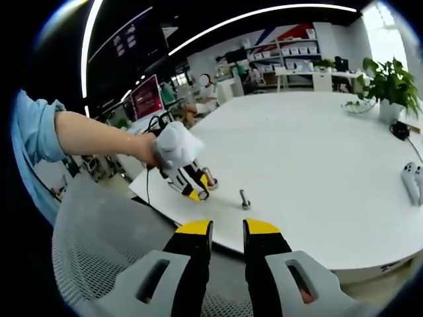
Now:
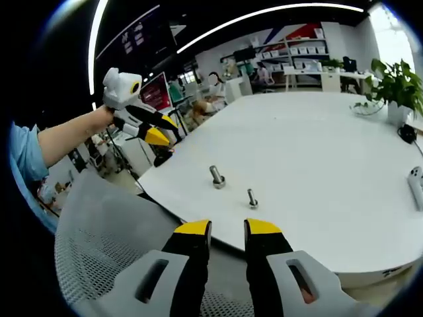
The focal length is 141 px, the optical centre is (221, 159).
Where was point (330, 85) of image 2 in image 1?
[321, 85]
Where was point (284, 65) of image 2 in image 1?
[276, 66]
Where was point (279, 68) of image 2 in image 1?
[270, 69]
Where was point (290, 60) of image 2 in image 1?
[281, 61]
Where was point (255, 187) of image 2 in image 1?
[247, 188]
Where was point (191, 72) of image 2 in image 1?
[183, 74]
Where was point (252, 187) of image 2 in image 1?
[244, 187]
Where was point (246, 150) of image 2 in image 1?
[238, 151]
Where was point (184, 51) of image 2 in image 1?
[176, 53]
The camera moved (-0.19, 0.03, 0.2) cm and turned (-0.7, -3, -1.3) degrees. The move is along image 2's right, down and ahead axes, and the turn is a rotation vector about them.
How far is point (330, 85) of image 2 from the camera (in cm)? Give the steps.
Same point in image 1: (321, 85)
Lens distortion: too large to triangulate
Estimated depth: about 189.8 cm
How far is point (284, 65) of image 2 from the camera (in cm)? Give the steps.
Same point in image 1: (276, 66)
Lens distortion: too large to triangulate
Estimated depth: about 404.7 cm
